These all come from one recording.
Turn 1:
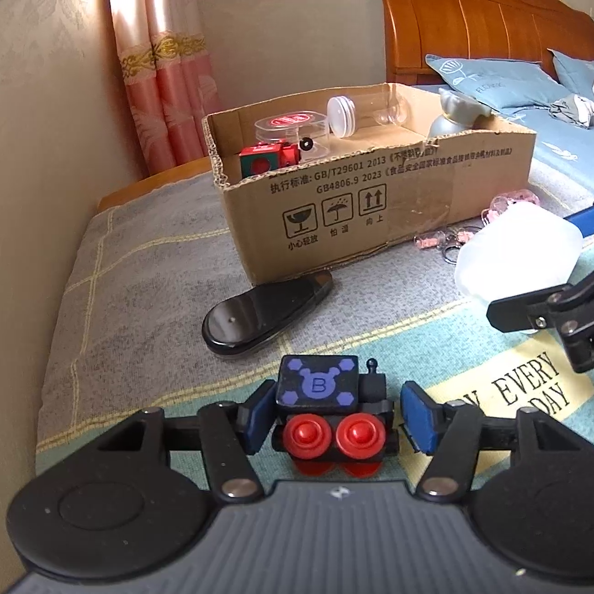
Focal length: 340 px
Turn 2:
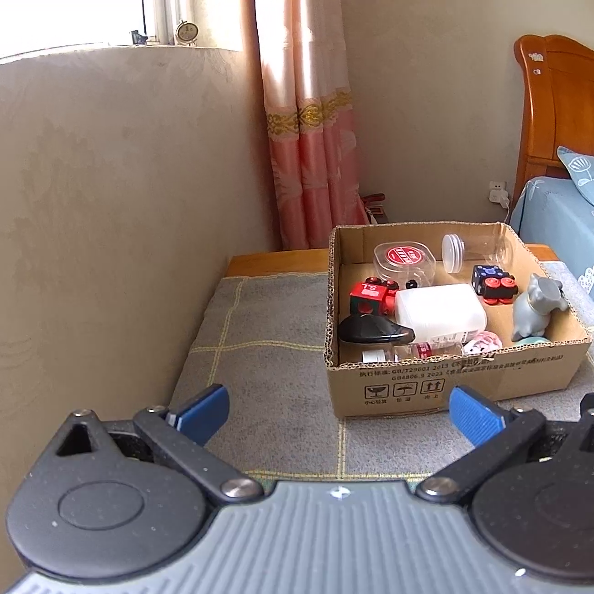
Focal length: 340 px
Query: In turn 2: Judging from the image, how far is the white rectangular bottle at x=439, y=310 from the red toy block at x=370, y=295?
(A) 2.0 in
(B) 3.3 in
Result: B
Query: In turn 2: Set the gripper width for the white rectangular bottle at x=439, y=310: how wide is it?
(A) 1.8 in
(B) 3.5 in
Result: B
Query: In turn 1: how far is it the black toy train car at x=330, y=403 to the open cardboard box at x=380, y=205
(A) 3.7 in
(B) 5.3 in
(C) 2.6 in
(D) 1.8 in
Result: B
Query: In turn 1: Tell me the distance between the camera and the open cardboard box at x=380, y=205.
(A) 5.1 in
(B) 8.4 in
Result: B
